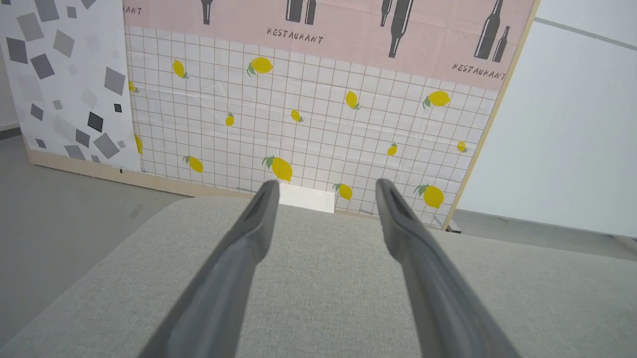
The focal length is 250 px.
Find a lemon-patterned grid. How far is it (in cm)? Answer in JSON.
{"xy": [335, 144], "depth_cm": 90.1}
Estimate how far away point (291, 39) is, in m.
0.77
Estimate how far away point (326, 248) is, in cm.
35.4
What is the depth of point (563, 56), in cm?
86.6
